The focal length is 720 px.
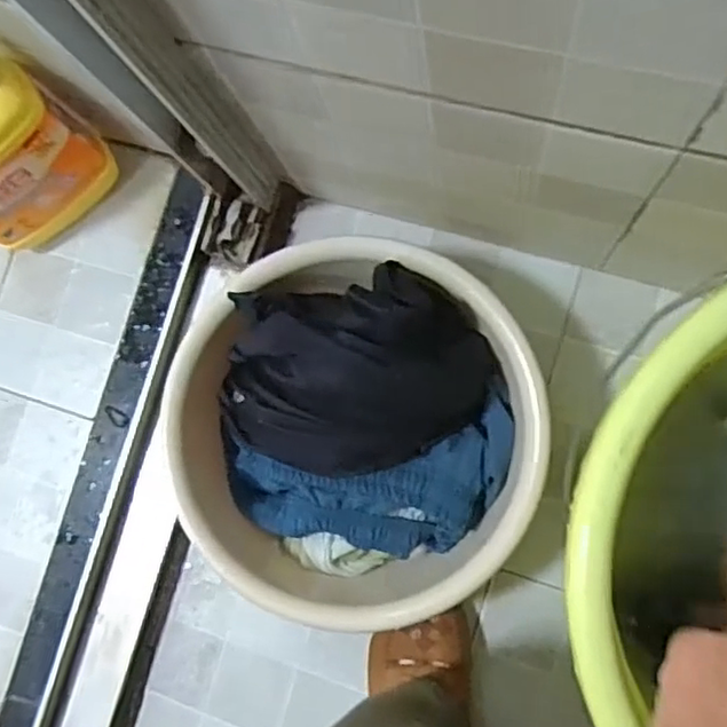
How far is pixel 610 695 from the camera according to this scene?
35.5 centimetres

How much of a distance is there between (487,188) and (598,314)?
18.2 centimetres

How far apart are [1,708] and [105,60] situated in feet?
2.054

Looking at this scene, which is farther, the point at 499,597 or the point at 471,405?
the point at 499,597

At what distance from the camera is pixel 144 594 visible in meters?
0.707

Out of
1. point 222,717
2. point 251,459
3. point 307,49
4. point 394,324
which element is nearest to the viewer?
point 307,49

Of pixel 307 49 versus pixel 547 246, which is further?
pixel 547 246

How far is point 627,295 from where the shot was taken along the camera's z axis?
68.5cm

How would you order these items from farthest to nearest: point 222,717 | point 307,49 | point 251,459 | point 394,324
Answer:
point 222,717 > point 251,459 > point 394,324 > point 307,49

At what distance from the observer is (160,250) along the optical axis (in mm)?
736

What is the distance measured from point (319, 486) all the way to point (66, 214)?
38.4 cm

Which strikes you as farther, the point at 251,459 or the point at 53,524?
the point at 53,524

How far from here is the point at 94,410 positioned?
2.388 feet

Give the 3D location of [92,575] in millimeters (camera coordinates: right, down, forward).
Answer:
(-257, 201, 680)

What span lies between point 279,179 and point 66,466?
35.5 cm

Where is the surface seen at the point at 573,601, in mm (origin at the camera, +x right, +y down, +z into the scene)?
(107, 121, 370)

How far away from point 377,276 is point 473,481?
7.49 inches

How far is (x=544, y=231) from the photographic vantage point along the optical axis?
0.646 meters

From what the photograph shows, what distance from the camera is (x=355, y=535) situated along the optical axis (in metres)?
0.625

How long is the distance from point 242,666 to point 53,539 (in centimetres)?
22.7

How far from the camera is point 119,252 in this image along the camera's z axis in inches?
29.32

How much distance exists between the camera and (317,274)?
0.615m

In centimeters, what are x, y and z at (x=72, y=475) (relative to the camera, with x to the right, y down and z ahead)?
(-29.3, 11.3, 72.3)
